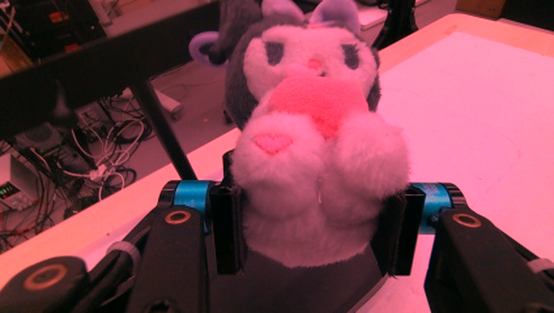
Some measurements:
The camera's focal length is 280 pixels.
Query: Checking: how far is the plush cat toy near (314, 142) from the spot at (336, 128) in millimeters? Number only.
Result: 8
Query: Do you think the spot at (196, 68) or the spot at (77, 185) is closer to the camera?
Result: spot at (77, 185)
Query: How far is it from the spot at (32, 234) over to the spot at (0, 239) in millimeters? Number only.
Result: 123
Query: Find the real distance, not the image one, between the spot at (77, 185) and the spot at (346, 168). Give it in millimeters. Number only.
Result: 1465
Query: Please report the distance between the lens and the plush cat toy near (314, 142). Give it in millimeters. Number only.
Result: 77
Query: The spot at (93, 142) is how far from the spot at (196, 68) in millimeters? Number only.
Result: 759
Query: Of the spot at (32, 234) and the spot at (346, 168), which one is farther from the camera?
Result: spot at (32, 234)
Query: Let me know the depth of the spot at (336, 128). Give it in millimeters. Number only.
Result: 80
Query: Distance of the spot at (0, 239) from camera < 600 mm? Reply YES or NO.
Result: NO
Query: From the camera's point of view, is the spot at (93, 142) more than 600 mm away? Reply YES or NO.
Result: YES
